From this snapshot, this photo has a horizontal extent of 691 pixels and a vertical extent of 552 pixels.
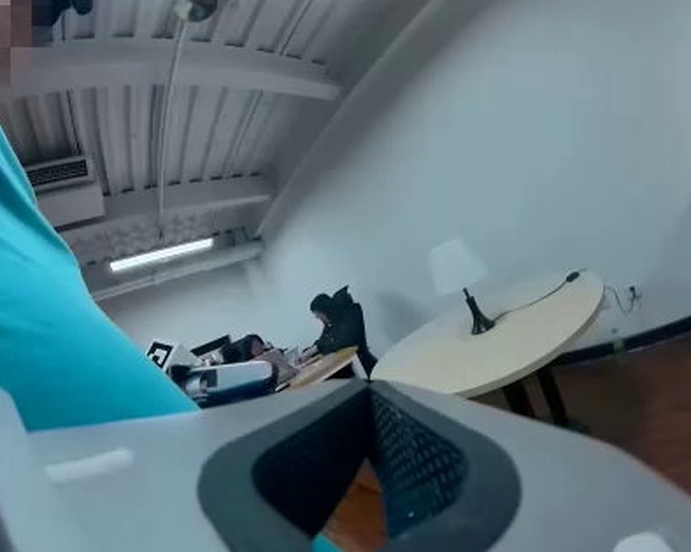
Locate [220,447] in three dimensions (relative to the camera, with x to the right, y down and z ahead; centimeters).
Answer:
(-3.4, 4.6, 6.3)

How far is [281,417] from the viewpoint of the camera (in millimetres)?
81

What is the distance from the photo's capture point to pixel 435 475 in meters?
0.069

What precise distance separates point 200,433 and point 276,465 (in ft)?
0.076

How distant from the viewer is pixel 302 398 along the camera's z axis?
0.094 metres

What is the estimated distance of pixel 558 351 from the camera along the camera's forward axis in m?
0.538

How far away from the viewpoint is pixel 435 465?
0.230 feet

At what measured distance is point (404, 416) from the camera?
0.086 m

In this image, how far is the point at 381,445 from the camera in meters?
0.101

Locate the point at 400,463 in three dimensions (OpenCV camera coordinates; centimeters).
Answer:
(1.9, 7.0, 8.7)

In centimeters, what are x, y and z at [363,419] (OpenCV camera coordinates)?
(0.7, 5.9, 10.4)

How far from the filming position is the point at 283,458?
0.069 meters

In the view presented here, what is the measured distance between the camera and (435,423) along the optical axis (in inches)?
2.97
